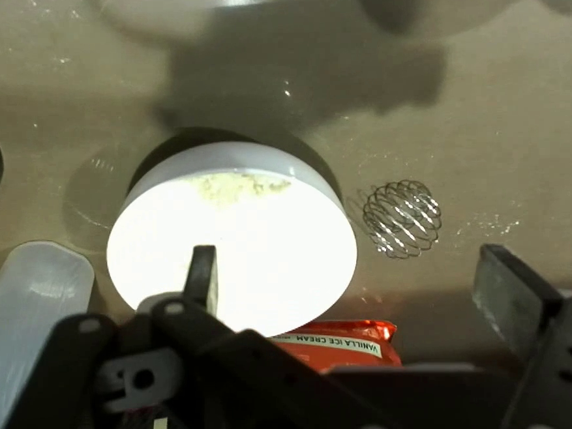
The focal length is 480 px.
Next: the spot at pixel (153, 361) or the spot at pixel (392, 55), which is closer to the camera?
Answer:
The spot at pixel (153, 361)
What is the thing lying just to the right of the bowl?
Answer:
A coiled metal wire ball
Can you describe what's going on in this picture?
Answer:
A robot gripper's dark jaws reach in over a shiny greyish-brown surface. A white bowl with some pale powder in it sits near the middle, with a coiled wire ball to its right. A red packet is partly hidden behind the gripper, and a translucent plastic object lies at the left edge.
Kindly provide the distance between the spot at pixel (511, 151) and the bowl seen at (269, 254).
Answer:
~196 mm
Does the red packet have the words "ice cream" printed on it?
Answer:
Yes, its label reads "Vanilla Ice Cream".
